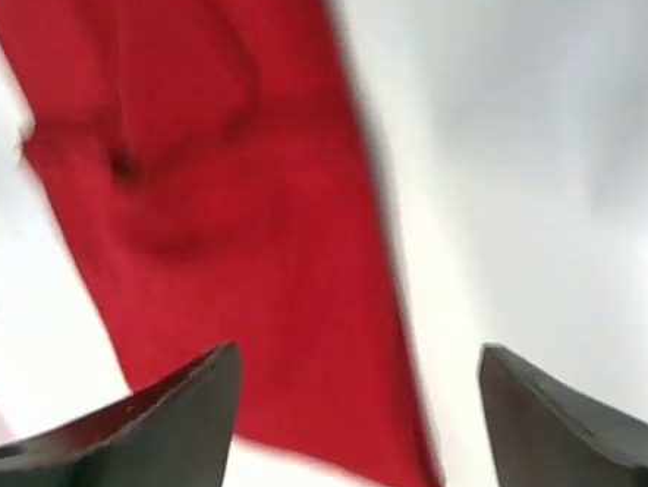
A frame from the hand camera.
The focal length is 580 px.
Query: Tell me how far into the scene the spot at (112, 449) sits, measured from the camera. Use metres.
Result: 0.073
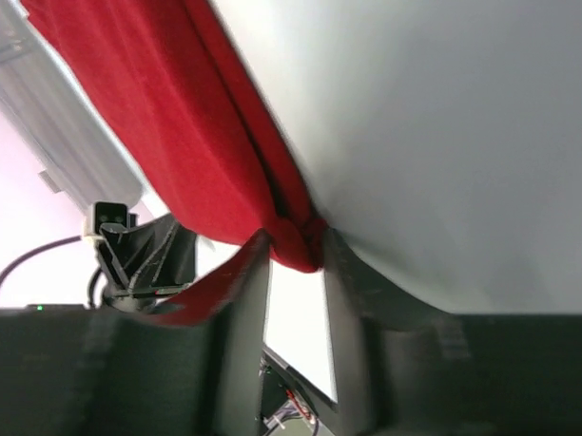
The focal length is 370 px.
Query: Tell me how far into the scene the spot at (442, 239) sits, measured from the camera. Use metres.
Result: 0.112
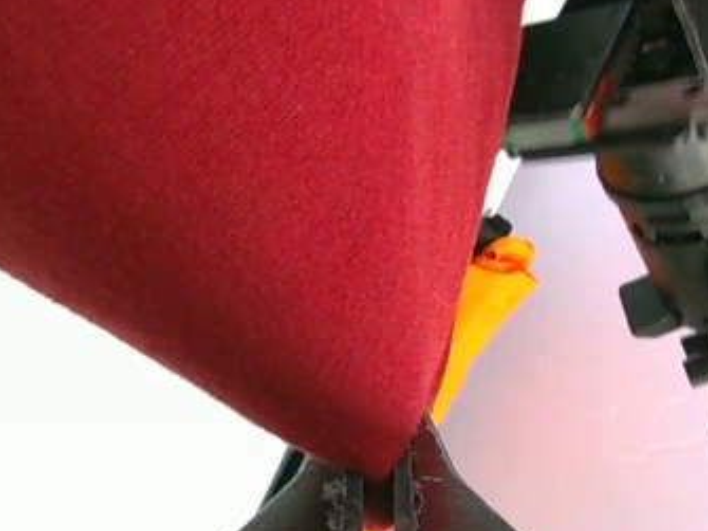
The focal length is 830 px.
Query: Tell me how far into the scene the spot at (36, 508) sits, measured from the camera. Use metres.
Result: 0.215
